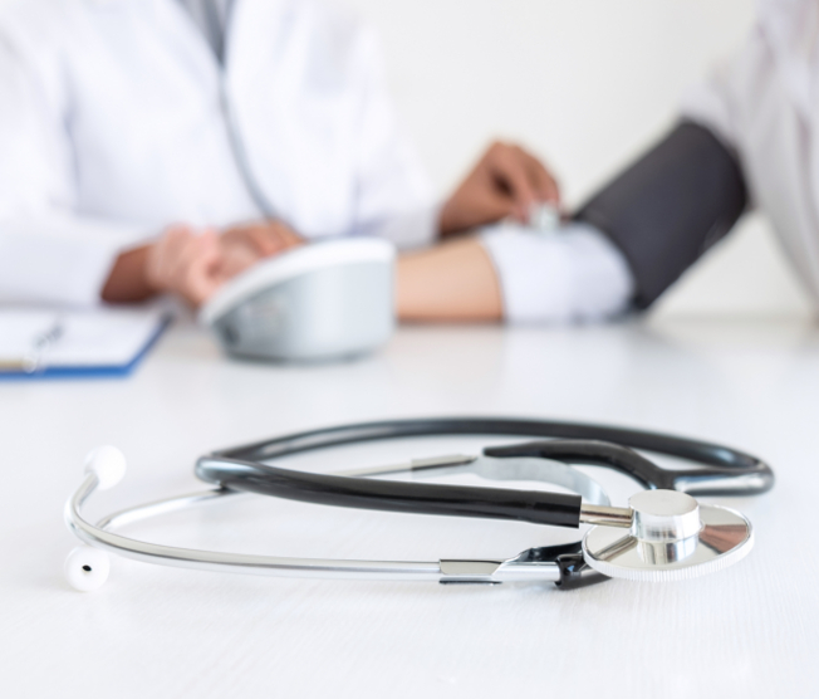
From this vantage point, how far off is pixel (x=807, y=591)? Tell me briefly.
Pixel (x=807, y=591) appears at a camera distance of 38.1 centimeters.
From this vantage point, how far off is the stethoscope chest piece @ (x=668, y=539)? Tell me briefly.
The stethoscope chest piece @ (x=668, y=539) appears at a camera distance of 37.1 centimeters.
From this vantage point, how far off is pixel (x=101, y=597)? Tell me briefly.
Pixel (x=101, y=597) appears at a camera distance of 38.0 centimeters.
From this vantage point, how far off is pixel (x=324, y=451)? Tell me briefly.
Pixel (x=324, y=451) appears at a camera distance of 48.8 centimeters.
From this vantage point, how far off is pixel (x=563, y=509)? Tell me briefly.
Pixel (x=563, y=509) appears at a camera distance of 37.5 centimeters.
